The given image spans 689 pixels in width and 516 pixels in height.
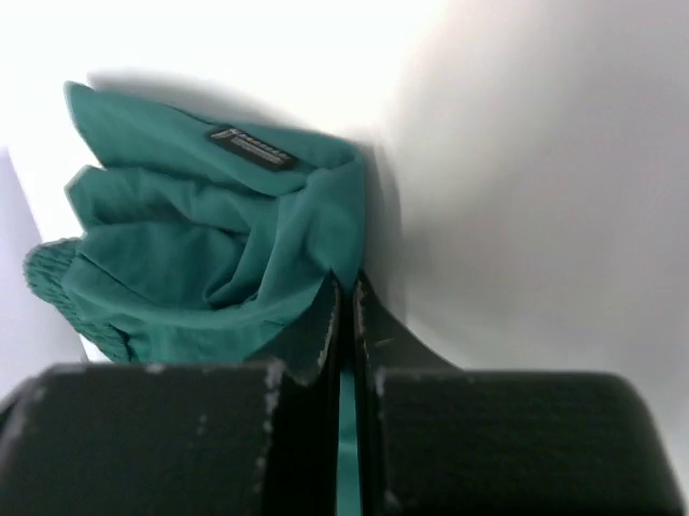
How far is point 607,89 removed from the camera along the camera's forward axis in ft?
0.32

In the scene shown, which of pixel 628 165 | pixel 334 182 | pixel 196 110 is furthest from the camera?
pixel 196 110

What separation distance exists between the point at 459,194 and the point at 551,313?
43 mm

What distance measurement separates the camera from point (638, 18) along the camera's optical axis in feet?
0.29

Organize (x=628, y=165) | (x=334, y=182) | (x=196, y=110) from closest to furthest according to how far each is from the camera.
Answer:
(x=628, y=165) → (x=334, y=182) → (x=196, y=110)

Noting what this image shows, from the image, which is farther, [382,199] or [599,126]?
[382,199]

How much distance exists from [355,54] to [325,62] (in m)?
0.01

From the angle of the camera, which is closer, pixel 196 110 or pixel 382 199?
pixel 382 199

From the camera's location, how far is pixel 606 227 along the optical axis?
10.4 centimetres

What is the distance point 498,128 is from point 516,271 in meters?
0.04

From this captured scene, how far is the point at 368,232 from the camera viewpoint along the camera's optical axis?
155mm

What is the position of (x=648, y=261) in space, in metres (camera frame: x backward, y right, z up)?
(-0.100, 0.070, -0.001)

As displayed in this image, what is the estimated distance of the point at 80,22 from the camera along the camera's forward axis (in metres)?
0.27

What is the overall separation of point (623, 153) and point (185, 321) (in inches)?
7.06

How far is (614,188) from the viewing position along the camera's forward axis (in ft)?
0.33

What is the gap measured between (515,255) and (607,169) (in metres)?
0.03

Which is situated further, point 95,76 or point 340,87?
point 95,76

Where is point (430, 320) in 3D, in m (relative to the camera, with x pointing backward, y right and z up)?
(-0.148, 0.026, -0.022)

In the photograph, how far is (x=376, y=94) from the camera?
0.14 metres

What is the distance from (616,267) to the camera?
10.5 cm

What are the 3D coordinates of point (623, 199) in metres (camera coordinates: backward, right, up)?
(-0.100, 0.064, 0.014)

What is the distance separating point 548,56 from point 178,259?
0.17m

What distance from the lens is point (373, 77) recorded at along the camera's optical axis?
5.35 inches
